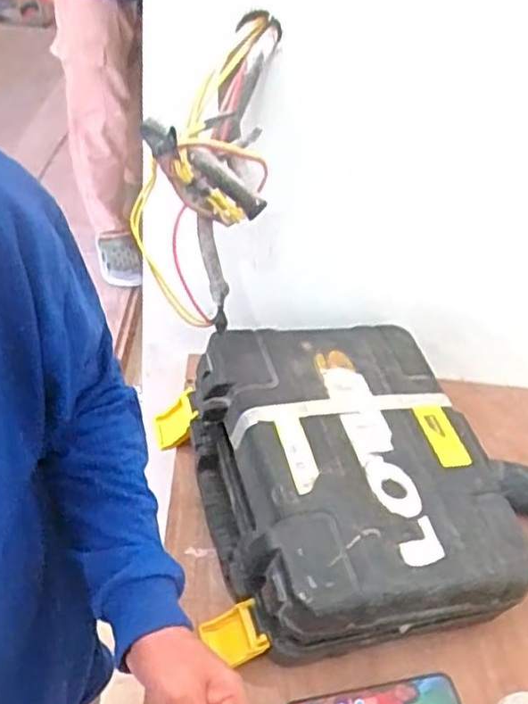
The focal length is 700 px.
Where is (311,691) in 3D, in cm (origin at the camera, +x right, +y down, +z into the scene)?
(4.4, 31.4, 63.6)

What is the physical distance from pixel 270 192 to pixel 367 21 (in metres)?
0.175

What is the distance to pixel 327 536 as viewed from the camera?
597mm

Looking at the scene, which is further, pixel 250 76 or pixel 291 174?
pixel 291 174

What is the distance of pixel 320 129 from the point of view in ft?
2.349

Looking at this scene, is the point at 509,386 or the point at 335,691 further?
the point at 509,386

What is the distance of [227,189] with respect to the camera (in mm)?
589

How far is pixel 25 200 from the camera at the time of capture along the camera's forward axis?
385mm

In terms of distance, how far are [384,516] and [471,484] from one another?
0.106 m

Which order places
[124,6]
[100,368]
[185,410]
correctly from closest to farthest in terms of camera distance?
[100,368], [185,410], [124,6]

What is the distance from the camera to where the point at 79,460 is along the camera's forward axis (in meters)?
0.546

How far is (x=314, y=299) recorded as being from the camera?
0.906m

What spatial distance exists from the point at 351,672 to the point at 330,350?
32.2cm

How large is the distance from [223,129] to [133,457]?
282 mm

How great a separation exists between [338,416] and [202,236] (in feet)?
0.714

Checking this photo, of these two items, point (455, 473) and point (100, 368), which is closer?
point (100, 368)

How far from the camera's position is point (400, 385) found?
748 millimetres

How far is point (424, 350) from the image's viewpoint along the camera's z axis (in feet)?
2.781

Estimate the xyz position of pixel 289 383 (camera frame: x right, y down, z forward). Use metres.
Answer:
(0.025, 0.032, 0.716)

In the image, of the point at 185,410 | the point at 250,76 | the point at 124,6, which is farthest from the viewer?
the point at 124,6

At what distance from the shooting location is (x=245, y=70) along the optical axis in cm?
60.7

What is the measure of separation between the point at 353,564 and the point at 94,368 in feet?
0.883

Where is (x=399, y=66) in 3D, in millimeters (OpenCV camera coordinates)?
(129, -275, 721)
